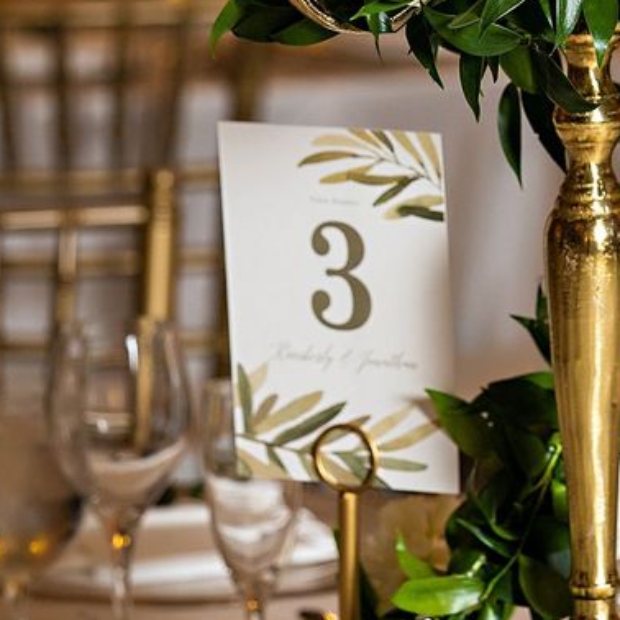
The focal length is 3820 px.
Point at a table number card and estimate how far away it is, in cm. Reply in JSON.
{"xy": [338, 296], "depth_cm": 197.6}
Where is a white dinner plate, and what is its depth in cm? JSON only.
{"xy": [181, 558], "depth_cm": 250.6}
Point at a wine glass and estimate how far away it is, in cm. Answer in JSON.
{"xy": [122, 448], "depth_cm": 229.6}
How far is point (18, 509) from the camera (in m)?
2.32
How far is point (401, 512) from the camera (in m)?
2.06
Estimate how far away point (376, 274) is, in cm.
196.7
